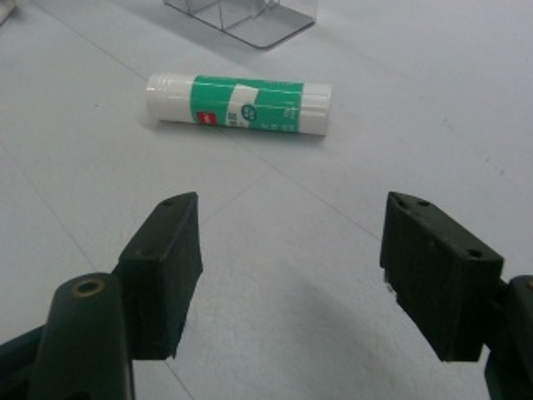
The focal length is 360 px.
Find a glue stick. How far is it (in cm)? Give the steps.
Position in the image: (194, 99)
Opposite edges: (146, 96), (329, 110)
Size in the image = √((329 - 146)² + (110 - 96)²) = 184 px
Real size ≈ 9.6 cm
Depth = focal length × real size / size in the image = 360 × 9.6 / 184 = 18.8 cm
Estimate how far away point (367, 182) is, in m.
0.172
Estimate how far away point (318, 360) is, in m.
0.126
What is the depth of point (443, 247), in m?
0.074
